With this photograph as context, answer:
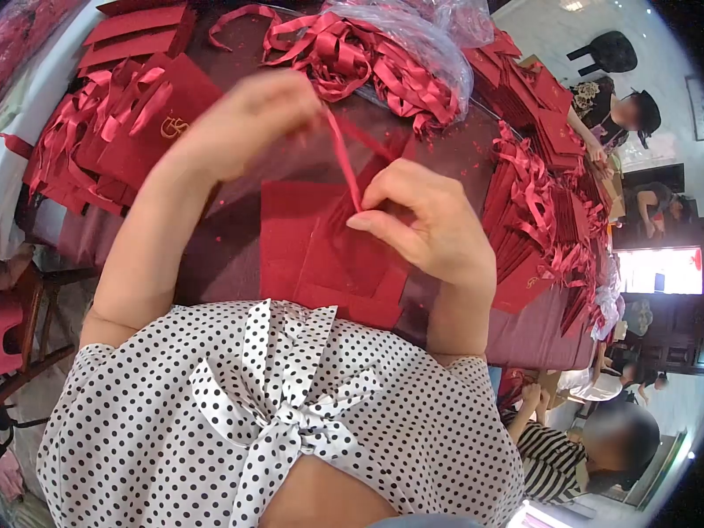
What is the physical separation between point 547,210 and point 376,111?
36.7 centimetres

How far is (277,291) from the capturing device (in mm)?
290

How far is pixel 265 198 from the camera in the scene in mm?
288

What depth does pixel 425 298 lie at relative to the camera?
385mm

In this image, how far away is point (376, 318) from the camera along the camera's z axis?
331 mm

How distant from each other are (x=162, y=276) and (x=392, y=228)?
0.662ft

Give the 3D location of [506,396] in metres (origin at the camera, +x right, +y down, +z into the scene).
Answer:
(0.603, 0.500, 0.820)

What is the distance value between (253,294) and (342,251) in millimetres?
113

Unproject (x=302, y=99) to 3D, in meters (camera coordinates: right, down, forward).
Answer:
(-0.035, -0.124, 0.172)

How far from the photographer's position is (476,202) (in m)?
0.447

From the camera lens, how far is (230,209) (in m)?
0.278

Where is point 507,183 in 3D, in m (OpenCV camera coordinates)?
(0.278, -0.139, 0.404)

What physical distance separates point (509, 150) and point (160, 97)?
0.534 meters

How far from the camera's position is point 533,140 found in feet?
1.807

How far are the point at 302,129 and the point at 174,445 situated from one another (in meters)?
0.243

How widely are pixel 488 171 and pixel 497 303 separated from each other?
257 millimetres

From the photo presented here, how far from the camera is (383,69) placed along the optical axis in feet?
1.067

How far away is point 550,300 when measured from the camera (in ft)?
1.925
